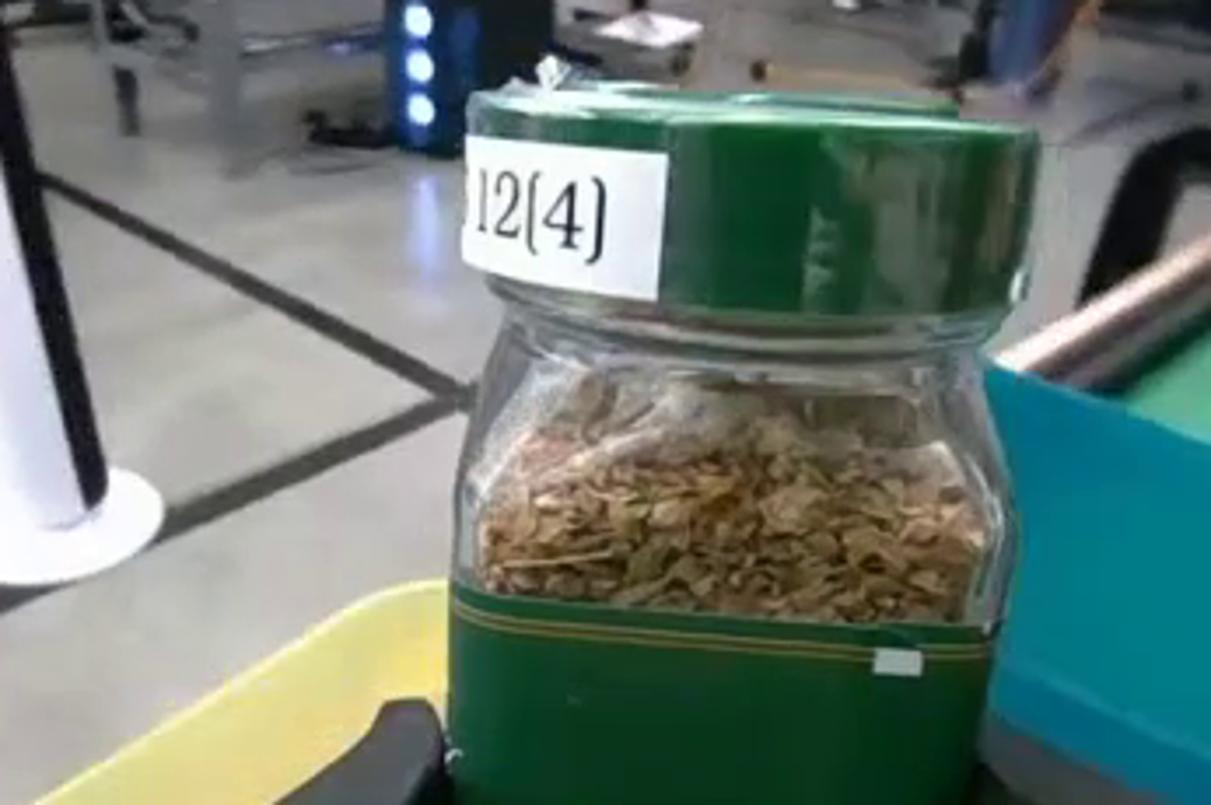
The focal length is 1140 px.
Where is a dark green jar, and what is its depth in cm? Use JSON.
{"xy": [750, 253], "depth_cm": 7.3}
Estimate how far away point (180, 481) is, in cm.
183.7
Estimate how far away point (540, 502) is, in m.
0.082
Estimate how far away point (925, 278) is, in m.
0.075
